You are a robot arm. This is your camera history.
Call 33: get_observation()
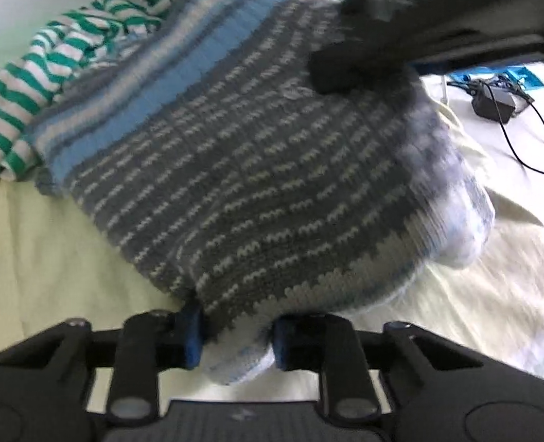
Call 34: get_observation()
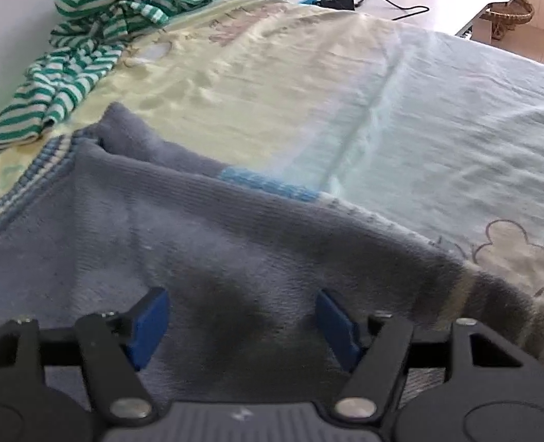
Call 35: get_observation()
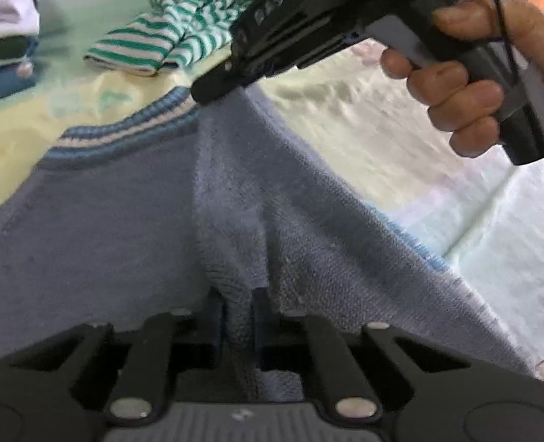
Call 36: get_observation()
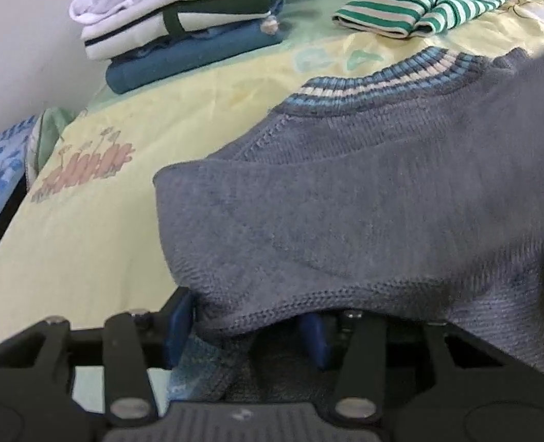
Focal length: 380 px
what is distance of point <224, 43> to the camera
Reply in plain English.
In camera coordinates, point <224, 43> has a depth of 40.0 centimeters.
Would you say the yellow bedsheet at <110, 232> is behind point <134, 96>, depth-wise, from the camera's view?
No
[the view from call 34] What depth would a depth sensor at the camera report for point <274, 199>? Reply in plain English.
Looking through the camera, point <274, 199> is about 20.6 centimeters away.
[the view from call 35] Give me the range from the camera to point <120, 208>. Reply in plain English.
By my estimate, point <120, 208> is 24.1 centimeters from the camera.
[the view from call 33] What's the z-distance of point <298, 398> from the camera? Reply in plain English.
The range from the camera to point <298, 398> is 16.4 centimeters.
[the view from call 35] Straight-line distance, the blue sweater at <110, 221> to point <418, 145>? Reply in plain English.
The vector from the blue sweater at <110, 221> to point <418, 145> has a length of 25.9 centimeters.
